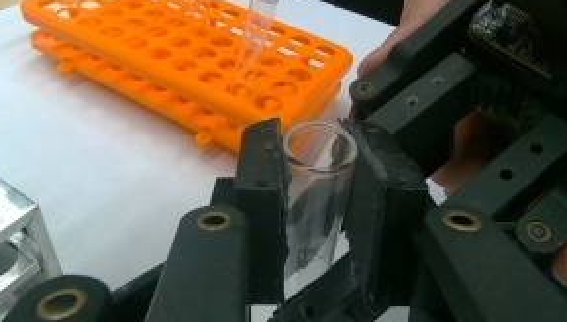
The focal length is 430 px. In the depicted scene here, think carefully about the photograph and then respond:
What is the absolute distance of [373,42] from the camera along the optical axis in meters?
0.450

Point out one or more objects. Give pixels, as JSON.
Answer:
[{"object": "clear glass test tube", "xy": [316, 189]}]

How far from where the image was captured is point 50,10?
1.044 feet

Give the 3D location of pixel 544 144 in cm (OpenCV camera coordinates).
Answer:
(6.5, -0.4, 10.8)

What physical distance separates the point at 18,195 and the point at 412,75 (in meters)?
0.153

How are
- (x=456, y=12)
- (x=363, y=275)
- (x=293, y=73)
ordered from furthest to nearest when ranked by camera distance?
(x=293, y=73) → (x=456, y=12) → (x=363, y=275)

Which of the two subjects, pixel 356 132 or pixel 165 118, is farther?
pixel 165 118

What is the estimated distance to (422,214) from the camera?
0.079m

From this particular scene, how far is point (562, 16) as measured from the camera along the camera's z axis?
0.101 metres

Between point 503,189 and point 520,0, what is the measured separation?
0.160 feet

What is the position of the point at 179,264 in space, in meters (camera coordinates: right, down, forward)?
(-0.015, 0.015, 0.062)

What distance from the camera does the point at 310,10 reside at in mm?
484

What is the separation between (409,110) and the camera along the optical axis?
0.125 meters

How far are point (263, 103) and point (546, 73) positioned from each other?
18.8cm

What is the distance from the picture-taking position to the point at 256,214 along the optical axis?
0.257 feet

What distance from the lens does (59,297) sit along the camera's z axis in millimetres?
59

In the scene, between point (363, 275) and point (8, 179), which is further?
point (8, 179)

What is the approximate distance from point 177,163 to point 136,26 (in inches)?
4.80
